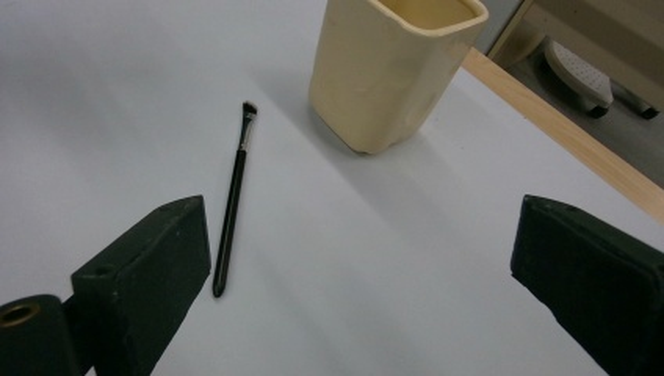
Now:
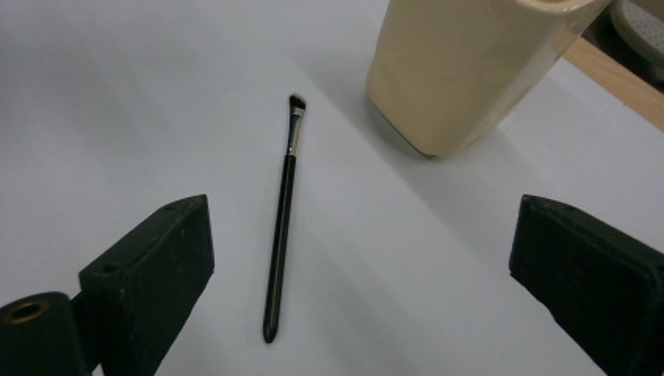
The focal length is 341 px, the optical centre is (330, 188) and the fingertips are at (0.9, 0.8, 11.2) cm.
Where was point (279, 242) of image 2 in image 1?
[229, 219]
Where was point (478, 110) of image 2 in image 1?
[391, 112]
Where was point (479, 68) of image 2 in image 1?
[386, 77]
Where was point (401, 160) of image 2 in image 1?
[337, 157]
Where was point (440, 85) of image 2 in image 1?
[361, 92]
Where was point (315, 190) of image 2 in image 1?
[262, 179]
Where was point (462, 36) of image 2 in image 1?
[372, 53]
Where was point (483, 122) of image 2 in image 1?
[399, 124]
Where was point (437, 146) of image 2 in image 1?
[366, 144]
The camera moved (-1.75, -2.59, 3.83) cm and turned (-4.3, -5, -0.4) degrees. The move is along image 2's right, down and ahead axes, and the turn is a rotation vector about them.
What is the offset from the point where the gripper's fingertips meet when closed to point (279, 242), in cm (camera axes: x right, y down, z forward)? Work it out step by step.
Same point in image 1: (229, 219)
Lens distortion: small
With the camera's turn undone = (229, 219) rotated by (4.3, 5, 0.4) degrees = (261, 192)
Parallax in y = 192 - 242 = -50 px
Pixels from centre = 192 - 188 = 4 px
Depth = (focal length · move down - pixels from centre · move ahead) / parallax = (341 · (-2.59) - 4 · 3.83) / (-50) = (-883.19 - 15.32) / (-50) = -898.51 / (-50) = 18.0 cm
Right of the camera = (x - centre x) · depth / focal length = (279 - 330) · 18.0 / 341 = -2.7 cm
Down from the camera = (y - centre y) · depth / focal length = (242 - 188) · 18.0 / 341 = 2.9 cm
Offset = (right, down, depth) - fingertips = (-2.7, 2.9, 18.0) - (0.9, 0.8, 11.2) = (-3.6, 2.1, 6.8) cm
Would the fingertips close on that exact spot? no
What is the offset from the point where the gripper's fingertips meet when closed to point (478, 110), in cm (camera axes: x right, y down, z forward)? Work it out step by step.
Same point in image 1: (391, 112)
Lens distortion: small
With the camera's turn undone = (391, 112) rotated by (4.3, 5, 0.4) degrees = (425, 83)
Parallax in x = 425 - 478 = -53 px
Pixels from centre = 425 - 330 = 95 px
Depth = (focal length · move right - pixels from centre · move ahead) / parallax = (341 · (-1.75) - 95 · 3.83) / (-53) = (-596.75 - 363.85) / (-53) = -960.6 / (-53) = 18.1 cm
Right of the camera = (x - centre x) · depth / focal length = (478 - 330) · 18.1 / 341 = 7.9 cm
Down from the camera = (y - centre y) · depth / focal length = (110 - 188) · 18.1 / 341 = -4.1 cm
Offset = (right, down, depth) - fingertips = (7.9, -4.1, 18.1) - (0.9, 0.8, 11.2) = (7.0, -4.9, 6.9) cm
Would the fingertips close on that exact spot? no
